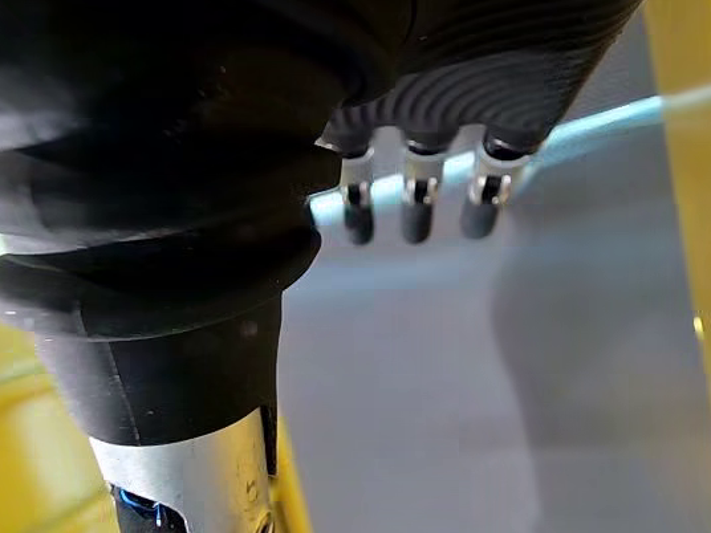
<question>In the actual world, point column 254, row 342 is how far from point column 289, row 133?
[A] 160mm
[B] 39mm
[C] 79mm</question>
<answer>B</answer>
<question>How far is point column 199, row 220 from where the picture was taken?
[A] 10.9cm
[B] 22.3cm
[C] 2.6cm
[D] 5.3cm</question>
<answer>D</answer>
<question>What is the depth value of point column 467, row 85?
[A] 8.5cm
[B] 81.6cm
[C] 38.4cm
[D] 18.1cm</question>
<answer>A</answer>
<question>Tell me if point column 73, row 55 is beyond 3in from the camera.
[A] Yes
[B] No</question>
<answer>B</answer>
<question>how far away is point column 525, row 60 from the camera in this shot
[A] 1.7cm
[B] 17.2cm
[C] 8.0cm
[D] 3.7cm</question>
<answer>C</answer>
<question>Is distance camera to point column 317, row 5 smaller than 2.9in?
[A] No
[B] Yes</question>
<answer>B</answer>
